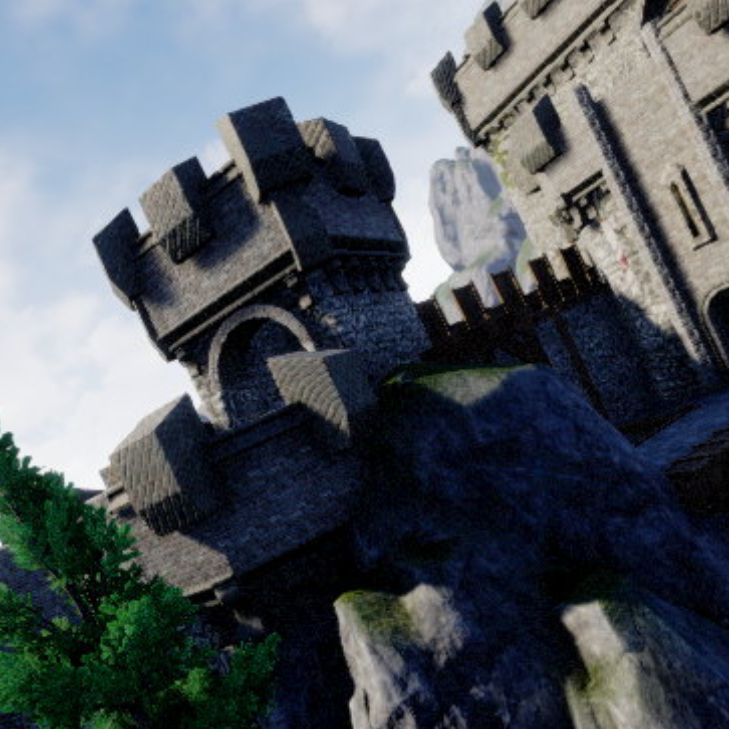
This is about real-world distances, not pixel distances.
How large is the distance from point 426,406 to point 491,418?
137 centimetres

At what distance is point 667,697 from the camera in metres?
9.41

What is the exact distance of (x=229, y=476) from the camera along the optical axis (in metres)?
12.0

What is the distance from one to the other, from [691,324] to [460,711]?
56.2 ft

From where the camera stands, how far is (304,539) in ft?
39.7

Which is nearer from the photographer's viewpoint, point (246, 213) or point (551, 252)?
point (246, 213)

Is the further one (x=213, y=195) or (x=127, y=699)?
(x=213, y=195)

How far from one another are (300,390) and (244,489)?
86.5 inches

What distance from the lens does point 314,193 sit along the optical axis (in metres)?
15.7

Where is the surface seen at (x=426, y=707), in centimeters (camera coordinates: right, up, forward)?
(98, -553, 985)

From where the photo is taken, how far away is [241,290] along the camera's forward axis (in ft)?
51.7

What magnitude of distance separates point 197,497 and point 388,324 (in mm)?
7925

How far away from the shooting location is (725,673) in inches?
382

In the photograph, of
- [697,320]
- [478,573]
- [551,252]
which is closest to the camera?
[478,573]

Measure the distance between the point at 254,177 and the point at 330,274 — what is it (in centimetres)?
272

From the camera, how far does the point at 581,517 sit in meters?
12.4

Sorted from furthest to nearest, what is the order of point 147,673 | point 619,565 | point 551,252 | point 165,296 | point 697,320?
1. point 551,252
2. point 697,320
3. point 165,296
4. point 619,565
5. point 147,673

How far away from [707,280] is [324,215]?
13.7 meters

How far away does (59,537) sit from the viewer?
22.1ft

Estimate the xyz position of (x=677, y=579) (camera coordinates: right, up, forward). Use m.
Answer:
(5.84, -4.08, 12.08)

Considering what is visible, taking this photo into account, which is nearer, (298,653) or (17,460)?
(17,460)

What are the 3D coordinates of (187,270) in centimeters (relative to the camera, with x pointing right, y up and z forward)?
(-452, 231, 1633)

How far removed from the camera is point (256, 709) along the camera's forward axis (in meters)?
6.70
